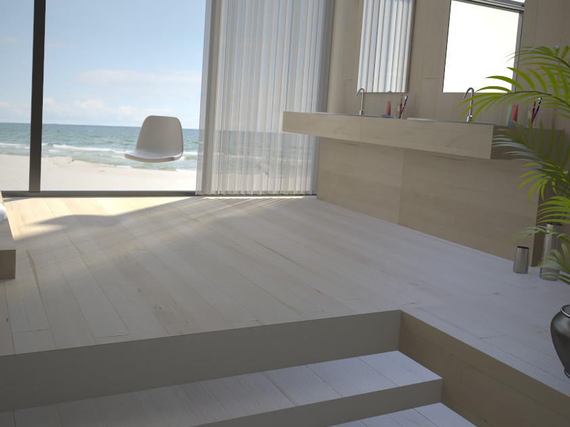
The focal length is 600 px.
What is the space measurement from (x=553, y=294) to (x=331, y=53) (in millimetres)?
3312

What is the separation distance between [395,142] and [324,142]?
1.60 m

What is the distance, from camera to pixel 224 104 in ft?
16.6

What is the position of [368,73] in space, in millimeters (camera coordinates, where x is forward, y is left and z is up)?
(4904, -692, 1158)

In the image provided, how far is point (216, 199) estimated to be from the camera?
5028 millimetres

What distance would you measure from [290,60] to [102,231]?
2.52 meters

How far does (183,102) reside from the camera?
14.9 m

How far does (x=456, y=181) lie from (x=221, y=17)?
7.84ft

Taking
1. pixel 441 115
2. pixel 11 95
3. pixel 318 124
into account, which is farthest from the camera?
pixel 11 95

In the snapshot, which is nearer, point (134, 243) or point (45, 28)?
point (134, 243)

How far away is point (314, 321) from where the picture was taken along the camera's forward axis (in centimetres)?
229

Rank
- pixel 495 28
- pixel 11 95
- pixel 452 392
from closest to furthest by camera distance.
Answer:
pixel 452 392 < pixel 495 28 < pixel 11 95

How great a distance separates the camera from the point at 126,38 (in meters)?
14.3

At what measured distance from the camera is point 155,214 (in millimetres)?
4209

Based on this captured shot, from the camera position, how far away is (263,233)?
3.79 m

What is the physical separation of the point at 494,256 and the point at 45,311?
99.1 inches

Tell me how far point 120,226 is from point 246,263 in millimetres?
1074

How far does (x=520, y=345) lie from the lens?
2176 mm

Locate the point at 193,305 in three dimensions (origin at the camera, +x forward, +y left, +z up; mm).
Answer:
(2372, 353, -354)

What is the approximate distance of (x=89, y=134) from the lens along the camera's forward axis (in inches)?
567

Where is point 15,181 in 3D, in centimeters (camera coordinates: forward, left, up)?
(1398, 622, 75)

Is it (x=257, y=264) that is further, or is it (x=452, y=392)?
(x=257, y=264)

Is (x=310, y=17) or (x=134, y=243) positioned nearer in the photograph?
(x=134, y=243)
